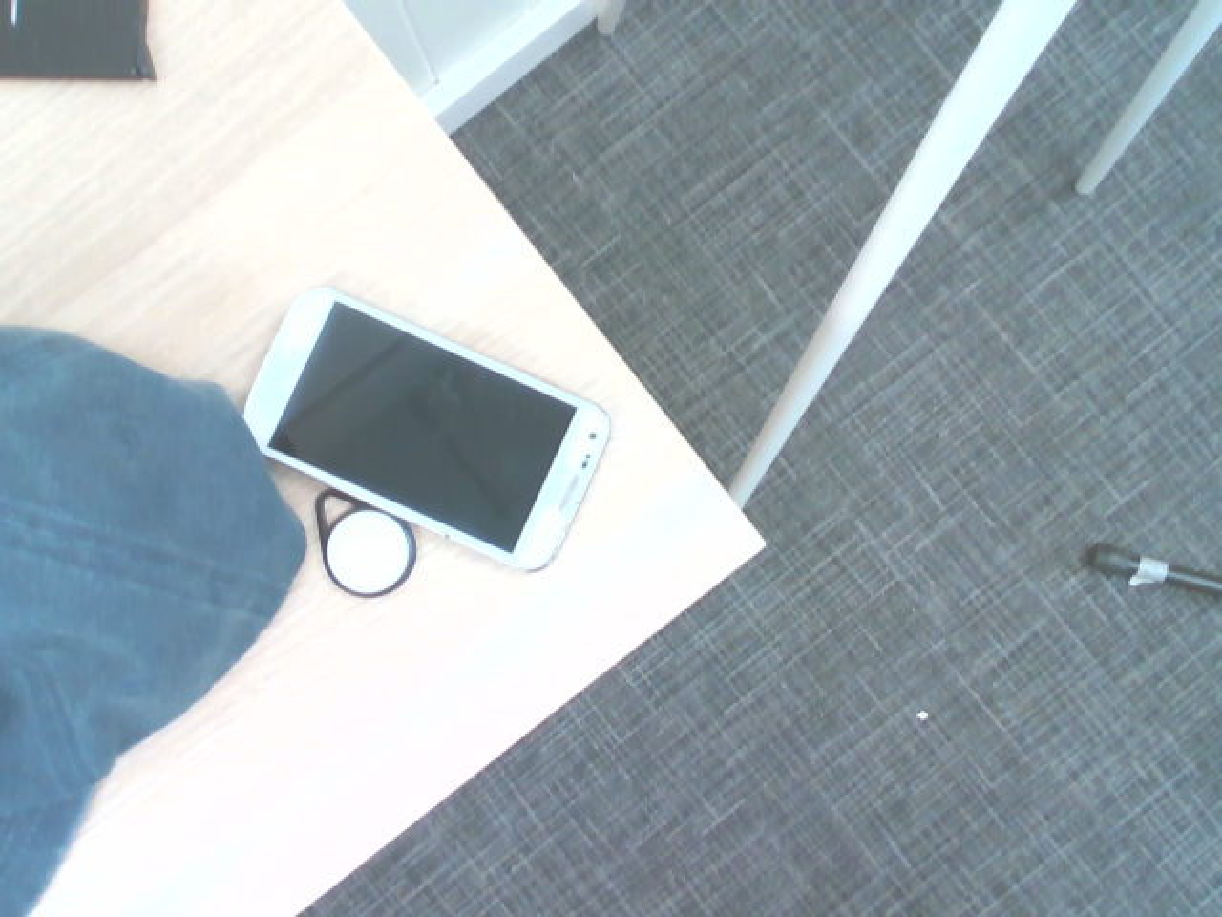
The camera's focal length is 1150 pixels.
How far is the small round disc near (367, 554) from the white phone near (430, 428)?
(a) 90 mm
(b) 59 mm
b
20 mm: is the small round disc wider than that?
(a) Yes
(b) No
a
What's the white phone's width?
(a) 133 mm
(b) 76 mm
b
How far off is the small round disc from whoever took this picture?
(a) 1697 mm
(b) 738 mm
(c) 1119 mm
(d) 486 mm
d
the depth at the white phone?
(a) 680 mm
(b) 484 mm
b
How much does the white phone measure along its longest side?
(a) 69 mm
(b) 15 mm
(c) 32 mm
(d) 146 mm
d
